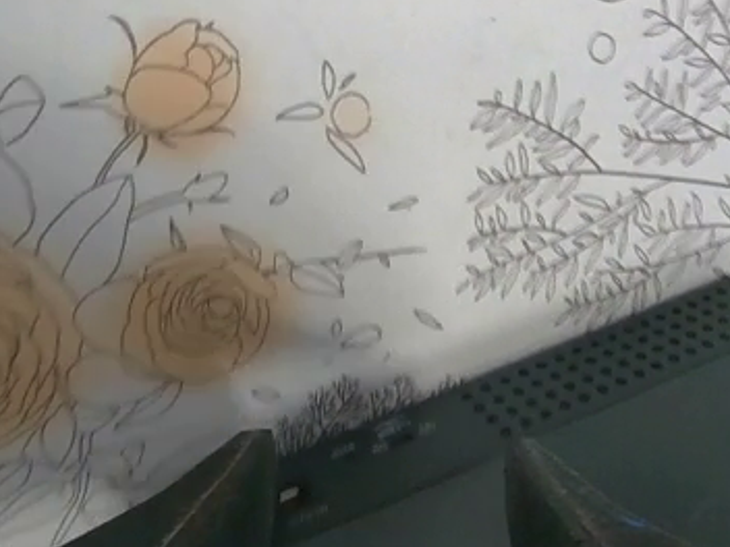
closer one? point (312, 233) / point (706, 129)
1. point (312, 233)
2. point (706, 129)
1. point (312, 233)
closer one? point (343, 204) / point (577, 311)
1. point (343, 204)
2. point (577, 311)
1. point (343, 204)
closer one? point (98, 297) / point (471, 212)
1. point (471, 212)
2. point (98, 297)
2. point (98, 297)
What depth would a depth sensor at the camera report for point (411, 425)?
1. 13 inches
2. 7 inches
2. 7 inches
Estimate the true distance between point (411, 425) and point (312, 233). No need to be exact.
2 inches.
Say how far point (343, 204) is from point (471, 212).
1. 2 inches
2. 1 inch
2. 1 inch
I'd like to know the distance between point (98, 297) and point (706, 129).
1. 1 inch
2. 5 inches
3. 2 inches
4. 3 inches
2. 5 inches
